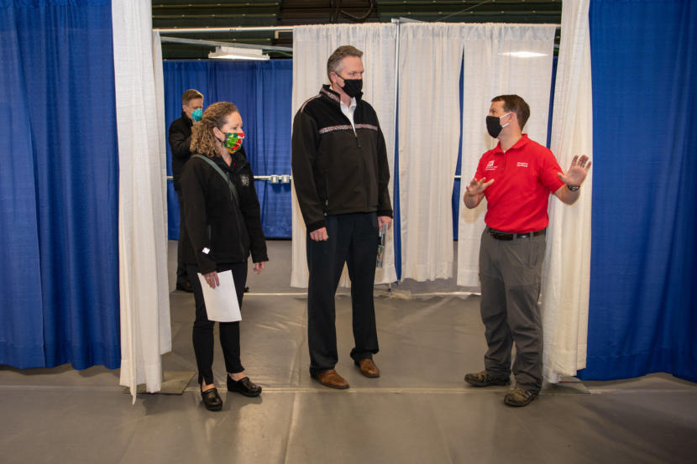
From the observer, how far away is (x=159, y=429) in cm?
243

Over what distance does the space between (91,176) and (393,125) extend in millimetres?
2598

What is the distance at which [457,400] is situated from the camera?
2738 mm

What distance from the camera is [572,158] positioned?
272 cm

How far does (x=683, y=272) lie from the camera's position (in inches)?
116

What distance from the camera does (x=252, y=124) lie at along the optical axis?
7855 mm

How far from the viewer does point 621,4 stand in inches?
109

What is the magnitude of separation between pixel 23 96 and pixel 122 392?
1.71m

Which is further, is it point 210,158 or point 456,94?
point 456,94

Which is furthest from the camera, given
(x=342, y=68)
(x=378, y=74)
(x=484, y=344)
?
(x=378, y=74)

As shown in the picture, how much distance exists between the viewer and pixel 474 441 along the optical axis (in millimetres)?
2338

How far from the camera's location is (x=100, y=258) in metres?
2.85

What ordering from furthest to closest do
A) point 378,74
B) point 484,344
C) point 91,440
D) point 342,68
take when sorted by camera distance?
point 378,74 → point 484,344 → point 342,68 → point 91,440

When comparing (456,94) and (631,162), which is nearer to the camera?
(631,162)

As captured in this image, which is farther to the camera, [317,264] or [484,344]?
[484,344]

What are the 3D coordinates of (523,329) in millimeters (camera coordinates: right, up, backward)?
(918, -510, -2689)

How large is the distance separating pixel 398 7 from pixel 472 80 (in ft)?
10.7

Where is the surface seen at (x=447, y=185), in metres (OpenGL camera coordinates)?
(0.91, 0.43, -4.71)

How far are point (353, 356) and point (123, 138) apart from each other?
5.90 feet

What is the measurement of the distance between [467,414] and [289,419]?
35.2 inches

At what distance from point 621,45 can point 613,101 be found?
0.97 feet

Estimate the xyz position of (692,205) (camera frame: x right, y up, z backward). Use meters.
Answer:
(1.95, 0.15, -2.91)

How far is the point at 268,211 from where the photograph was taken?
8086mm
